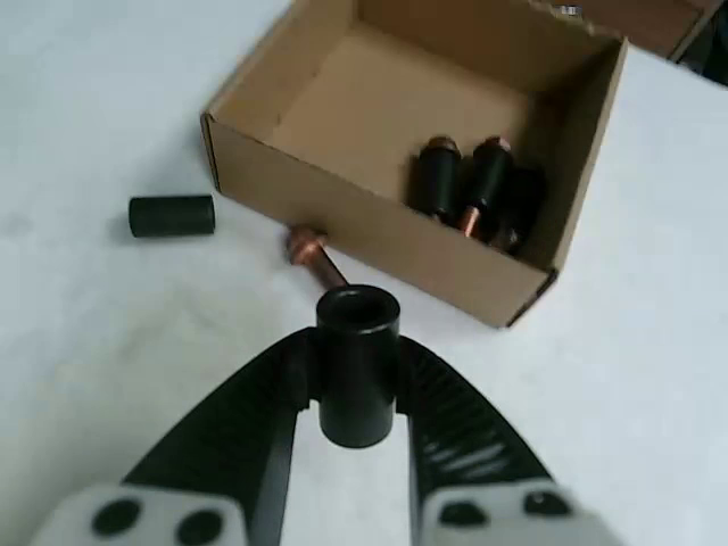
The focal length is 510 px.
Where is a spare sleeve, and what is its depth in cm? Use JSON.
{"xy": [171, 216], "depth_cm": 22.6}
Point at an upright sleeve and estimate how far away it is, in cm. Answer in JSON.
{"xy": [358, 399], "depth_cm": 12.9}
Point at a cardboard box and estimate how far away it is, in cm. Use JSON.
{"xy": [341, 193], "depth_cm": 21.0}
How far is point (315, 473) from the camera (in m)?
0.20
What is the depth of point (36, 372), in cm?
19.9
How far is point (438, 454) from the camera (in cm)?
9.0
